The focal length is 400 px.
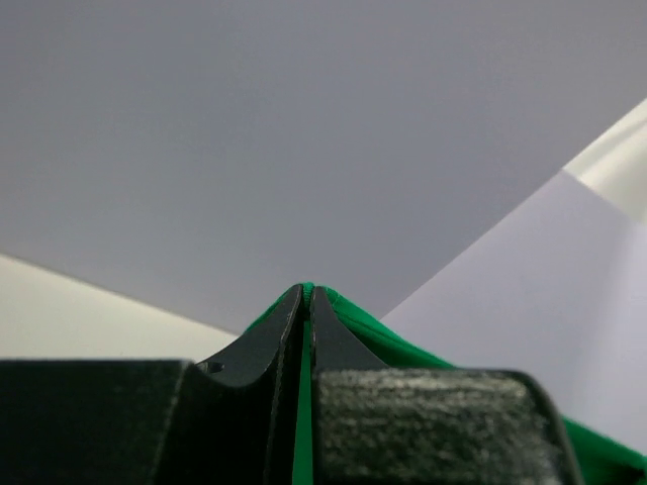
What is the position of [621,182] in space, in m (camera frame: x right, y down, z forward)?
(0.591, -0.124, 0.772)

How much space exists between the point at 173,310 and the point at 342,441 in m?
0.967

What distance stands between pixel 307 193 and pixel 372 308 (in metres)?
0.465

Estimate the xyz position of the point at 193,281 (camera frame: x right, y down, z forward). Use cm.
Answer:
(-28.6, 8.1, 88.0)

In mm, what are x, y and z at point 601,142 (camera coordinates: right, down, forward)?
(584, -214, 819)

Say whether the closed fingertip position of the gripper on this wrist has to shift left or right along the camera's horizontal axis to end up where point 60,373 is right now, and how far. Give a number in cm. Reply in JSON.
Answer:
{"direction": "left", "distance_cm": 1.6}

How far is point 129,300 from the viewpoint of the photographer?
33.90 inches

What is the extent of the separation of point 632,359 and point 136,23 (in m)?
0.980

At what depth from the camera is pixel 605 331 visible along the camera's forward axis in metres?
0.748

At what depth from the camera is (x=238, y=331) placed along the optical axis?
1.042 metres

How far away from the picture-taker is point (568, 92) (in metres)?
0.746

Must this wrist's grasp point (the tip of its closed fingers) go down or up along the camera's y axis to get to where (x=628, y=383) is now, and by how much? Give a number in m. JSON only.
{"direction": "down", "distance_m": 0.231}

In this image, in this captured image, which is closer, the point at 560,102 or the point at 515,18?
the point at 515,18

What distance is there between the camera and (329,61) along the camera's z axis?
63.3 centimetres

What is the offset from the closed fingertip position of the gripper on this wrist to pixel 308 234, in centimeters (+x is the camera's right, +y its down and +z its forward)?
(-2.3, -4.0, 73.4)

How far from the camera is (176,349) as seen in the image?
88.0 centimetres

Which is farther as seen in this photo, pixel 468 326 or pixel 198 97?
pixel 468 326

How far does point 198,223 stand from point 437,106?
50.8 cm

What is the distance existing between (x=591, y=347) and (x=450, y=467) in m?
0.908

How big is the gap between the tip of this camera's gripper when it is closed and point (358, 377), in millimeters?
117

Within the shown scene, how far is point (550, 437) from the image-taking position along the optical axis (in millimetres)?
30

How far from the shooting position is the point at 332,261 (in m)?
0.958

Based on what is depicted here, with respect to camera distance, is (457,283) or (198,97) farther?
(457,283)

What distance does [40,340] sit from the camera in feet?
2.202

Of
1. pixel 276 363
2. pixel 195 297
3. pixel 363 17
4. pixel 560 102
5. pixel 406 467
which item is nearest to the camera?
pixel 406 467

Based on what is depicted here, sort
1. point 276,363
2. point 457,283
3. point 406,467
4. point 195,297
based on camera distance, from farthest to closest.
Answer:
point 457,283 > point 195,297 > point 276,363 > point 406,467

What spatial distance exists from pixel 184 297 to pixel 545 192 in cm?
87.7
